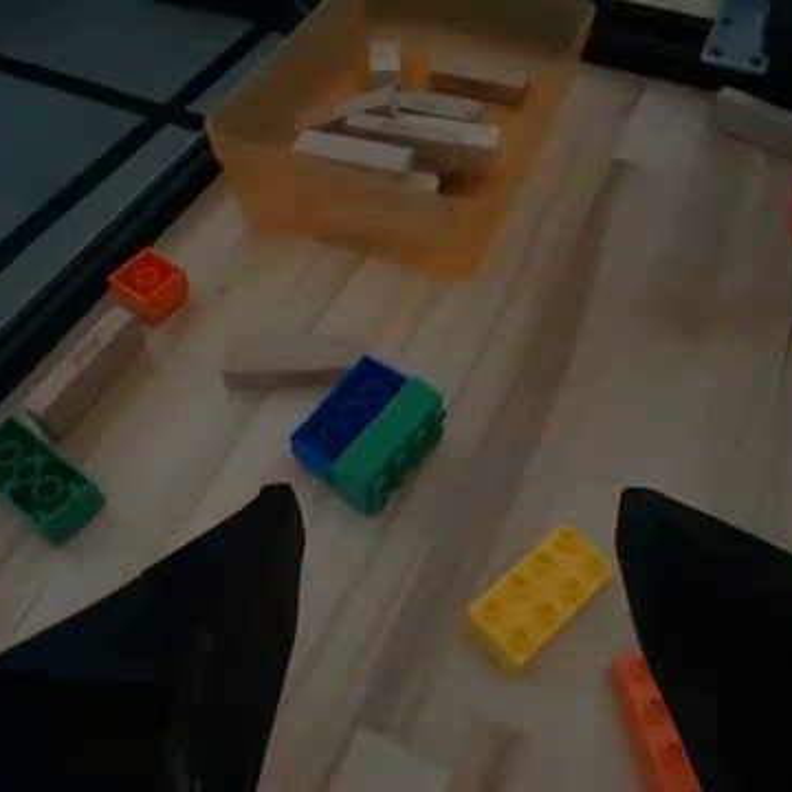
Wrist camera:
Scanning the photo from top to bottom, do you reach the orange brick @ <148, 282> before the yellow brick @ <559, 575>?
[1] yes [2] no
[1]
Which direction, right or left as seen in the image, should the orange brick @ <148, 282> be nudged to get it closer to the small blue block @ <372, 381>?
[1] right [2] left
[1]
To wedge a folded napkin into the gap between the small blue block @ <372, 381> and the yellow brick @ <559, 575>, which side of the yellow brick @ <559, 575> should it go against, from the camera's view: right or left?
[1] right [2] left
[2]
Sweeping your eyes across from the right edge, would the orange brick @ <148, 282> be seen before or after the midpoint?
[1] after [2] before
[1]
To stop the yellow brick @ <559, 575> from being pushed sideways into the tan wooden block @ <84, 375>, which side of the yellow brick @ <559, 575> should a stopper go on, right or left, as the camera sees it?
[1] left [2] right
[1]
